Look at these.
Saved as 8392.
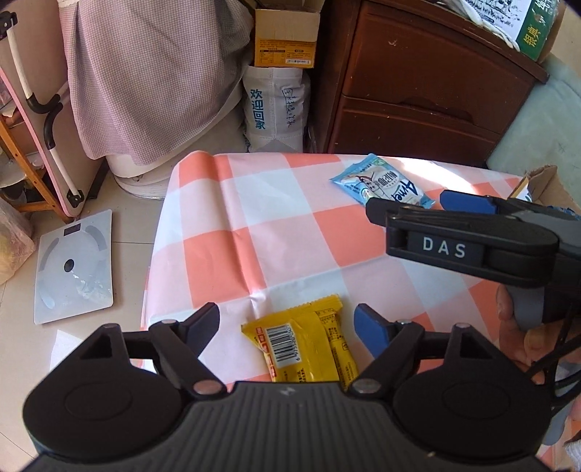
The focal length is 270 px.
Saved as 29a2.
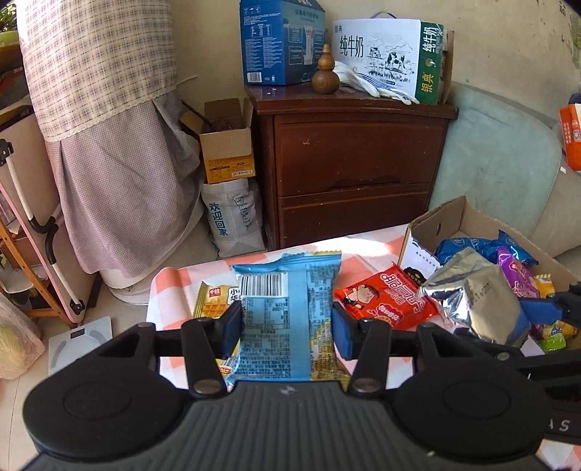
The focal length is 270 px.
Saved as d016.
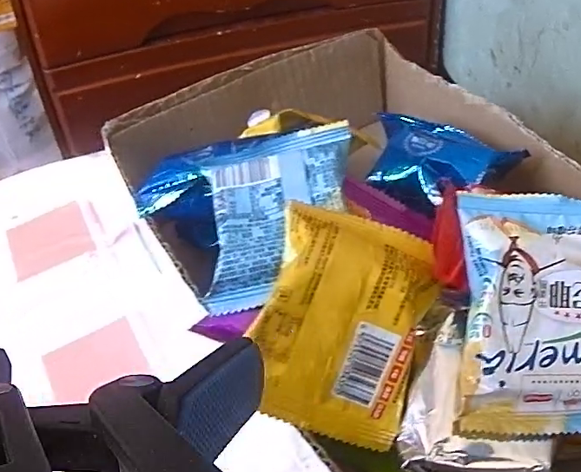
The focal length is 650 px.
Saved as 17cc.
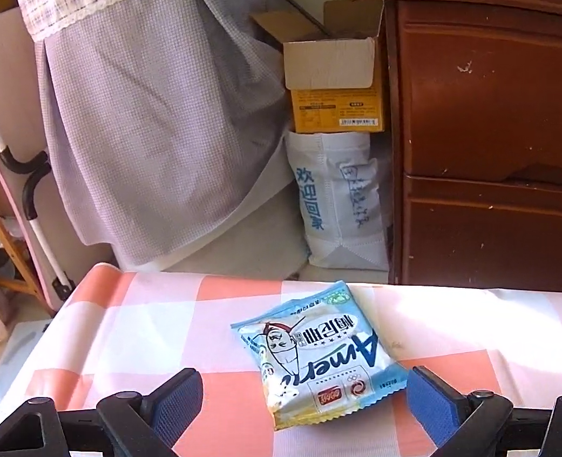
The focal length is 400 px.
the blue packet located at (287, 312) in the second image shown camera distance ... 13.8 cm
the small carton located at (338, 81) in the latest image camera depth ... 50.0 cm
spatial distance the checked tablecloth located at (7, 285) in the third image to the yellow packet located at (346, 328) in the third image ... 24.7 cm
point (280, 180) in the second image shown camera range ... 57.4 cm
